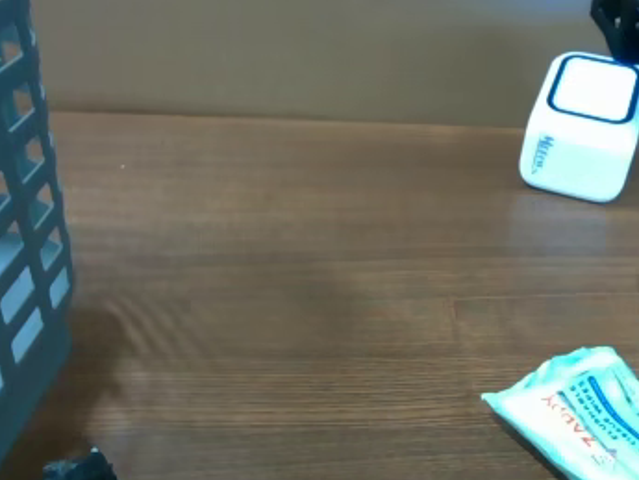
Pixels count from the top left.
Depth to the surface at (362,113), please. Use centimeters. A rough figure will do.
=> 62 cm
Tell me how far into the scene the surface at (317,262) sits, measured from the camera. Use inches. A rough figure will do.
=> 17 in
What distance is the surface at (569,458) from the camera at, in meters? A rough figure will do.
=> 0.25 m
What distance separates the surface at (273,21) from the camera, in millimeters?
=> 576 mm
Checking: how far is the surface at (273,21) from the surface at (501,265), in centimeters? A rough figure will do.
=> 32 cm
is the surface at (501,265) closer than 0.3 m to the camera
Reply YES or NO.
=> NO
